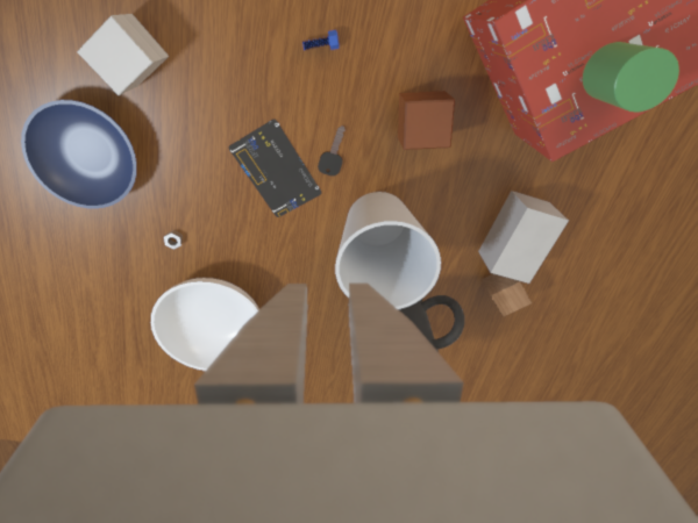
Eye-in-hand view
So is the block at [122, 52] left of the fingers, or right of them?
Pretty sure it's left.
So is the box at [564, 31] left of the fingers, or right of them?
Pretty sure it's right.
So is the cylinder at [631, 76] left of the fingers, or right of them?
Pretty sure it's right.
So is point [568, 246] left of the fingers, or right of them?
Pretty sure it's right.
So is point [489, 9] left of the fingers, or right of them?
Pretty sure it's right.
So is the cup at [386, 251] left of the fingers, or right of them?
Pretty sure it's right.
